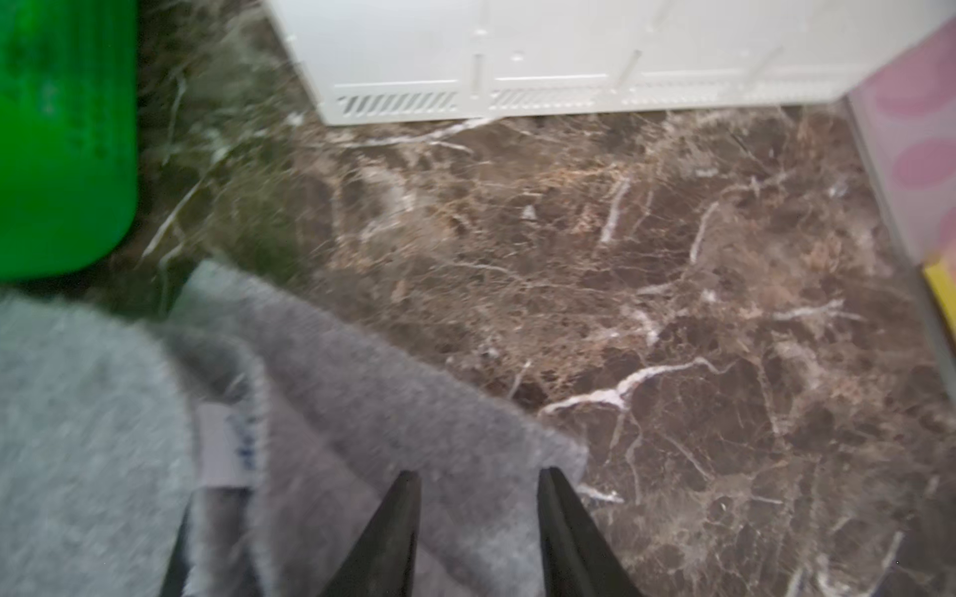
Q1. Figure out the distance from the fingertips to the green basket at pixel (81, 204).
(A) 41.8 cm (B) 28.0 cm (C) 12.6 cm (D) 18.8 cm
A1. D

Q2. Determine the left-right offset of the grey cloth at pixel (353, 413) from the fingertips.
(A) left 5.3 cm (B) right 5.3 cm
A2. A

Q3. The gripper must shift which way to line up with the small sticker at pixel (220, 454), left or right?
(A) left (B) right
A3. A

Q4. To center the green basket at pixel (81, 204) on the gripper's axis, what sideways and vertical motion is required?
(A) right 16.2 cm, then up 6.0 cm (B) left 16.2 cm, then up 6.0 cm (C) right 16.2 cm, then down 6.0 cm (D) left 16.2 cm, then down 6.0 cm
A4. B

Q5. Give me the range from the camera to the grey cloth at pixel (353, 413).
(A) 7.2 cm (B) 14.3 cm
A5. B

